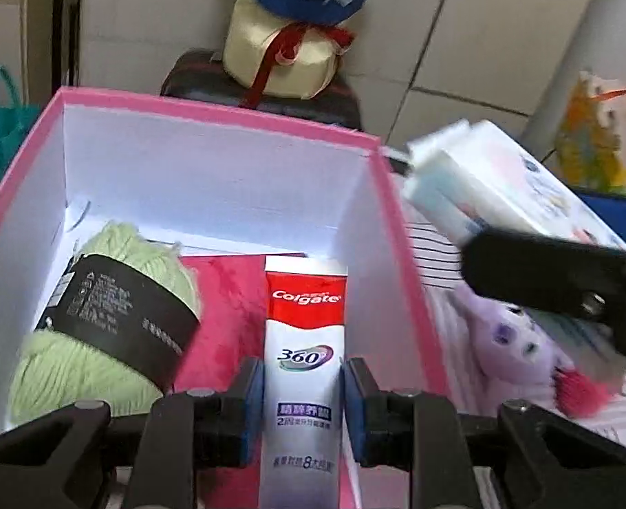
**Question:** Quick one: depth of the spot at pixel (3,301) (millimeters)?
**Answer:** I'd estimate 215 millimeters.

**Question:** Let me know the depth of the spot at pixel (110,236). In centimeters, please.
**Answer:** About 24.0 centimeters from the camera.

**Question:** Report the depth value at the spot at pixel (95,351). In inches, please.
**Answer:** Estimated at 8.0 inches.

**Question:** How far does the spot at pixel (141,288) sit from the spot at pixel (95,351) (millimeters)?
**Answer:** It comes to 36 millimeters.

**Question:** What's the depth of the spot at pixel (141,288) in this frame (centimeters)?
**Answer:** Roughly 22.1 centimeters from the viewpoint.

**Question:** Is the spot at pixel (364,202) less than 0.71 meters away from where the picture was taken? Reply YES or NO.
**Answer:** YES

